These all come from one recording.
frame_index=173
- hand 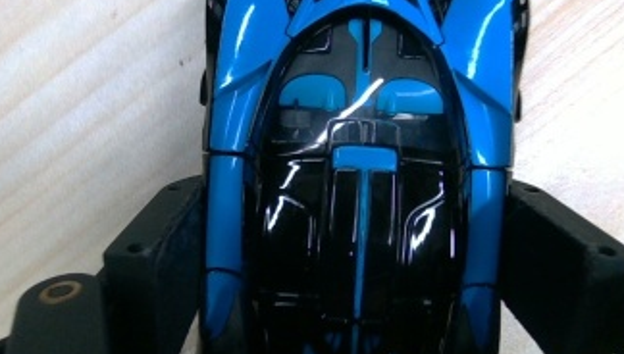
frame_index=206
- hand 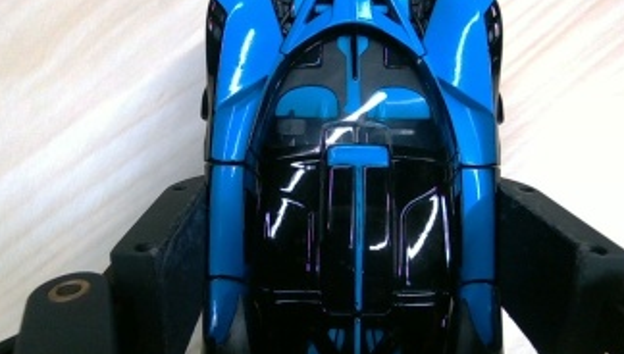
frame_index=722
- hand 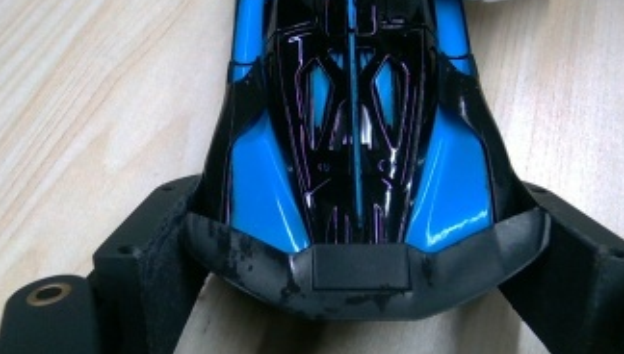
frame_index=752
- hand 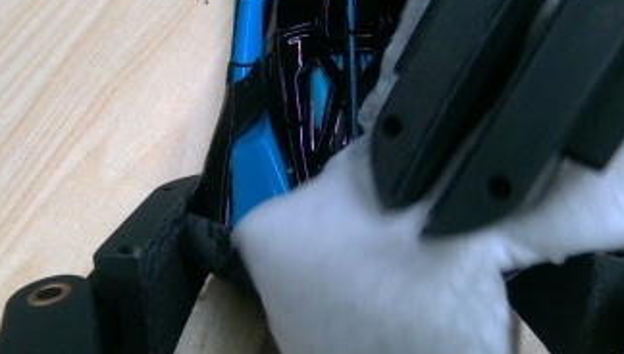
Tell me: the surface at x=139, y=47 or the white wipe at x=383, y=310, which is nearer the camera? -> white wipe at x=383, y=310
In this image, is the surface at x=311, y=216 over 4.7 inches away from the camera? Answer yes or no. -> no
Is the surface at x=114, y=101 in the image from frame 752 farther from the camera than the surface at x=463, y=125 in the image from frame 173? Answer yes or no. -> yes
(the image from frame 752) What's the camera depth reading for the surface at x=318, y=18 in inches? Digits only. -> 3.9
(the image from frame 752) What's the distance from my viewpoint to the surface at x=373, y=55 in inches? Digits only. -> 3.7
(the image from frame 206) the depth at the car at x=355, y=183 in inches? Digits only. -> 3.1
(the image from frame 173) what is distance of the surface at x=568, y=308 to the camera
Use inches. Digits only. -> 2.6
